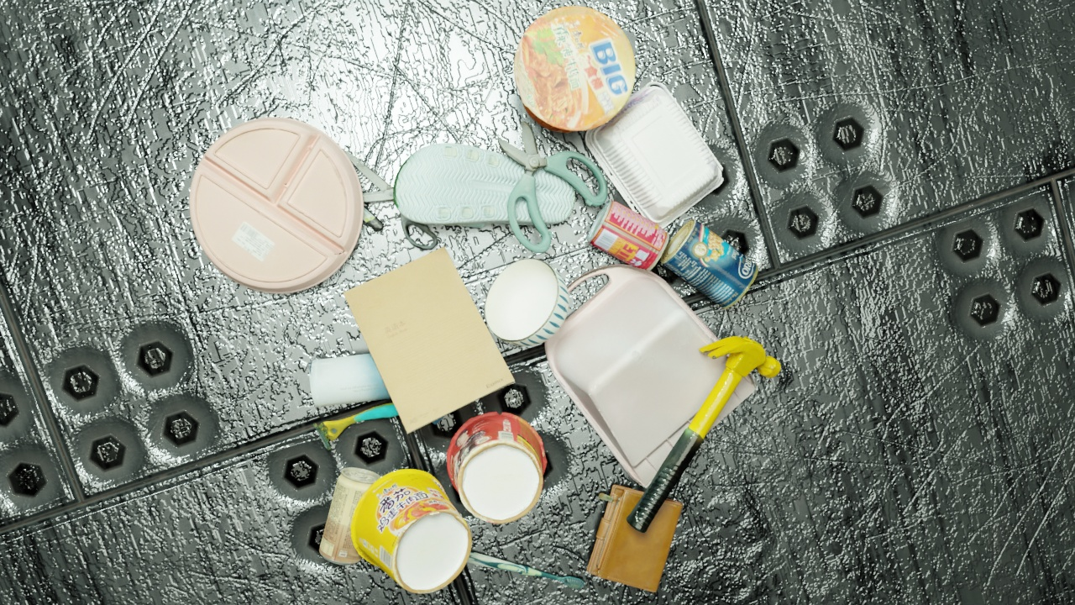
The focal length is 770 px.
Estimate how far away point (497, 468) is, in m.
0.96
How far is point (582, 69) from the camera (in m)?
0.94
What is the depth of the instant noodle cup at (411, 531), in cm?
98.8
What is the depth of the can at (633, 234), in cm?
103.7
